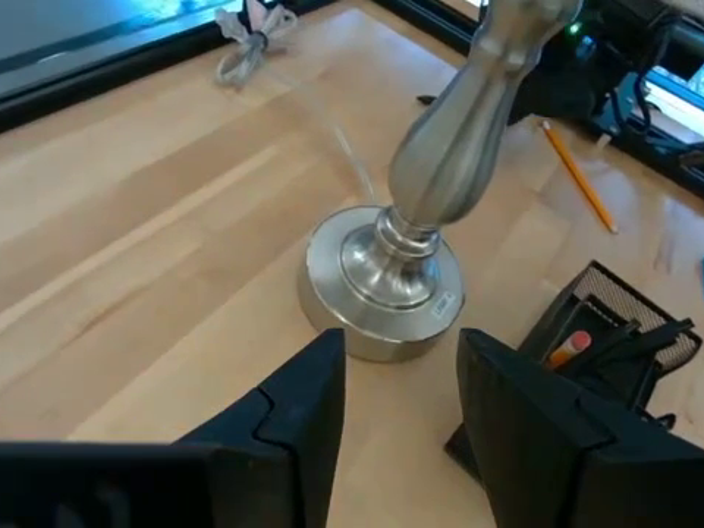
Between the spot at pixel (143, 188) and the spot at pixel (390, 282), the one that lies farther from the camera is the spot at pixel (143, 188).
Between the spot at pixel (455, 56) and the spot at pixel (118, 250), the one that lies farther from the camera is the spot at pixel (455, 56).
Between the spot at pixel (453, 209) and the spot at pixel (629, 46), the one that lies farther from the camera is the spot at pixel (629, 46).
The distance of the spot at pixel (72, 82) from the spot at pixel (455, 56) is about 488 millimetres.
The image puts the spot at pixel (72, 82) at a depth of 418 millimetres.
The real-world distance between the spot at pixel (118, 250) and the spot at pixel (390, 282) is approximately 202 millimetres.
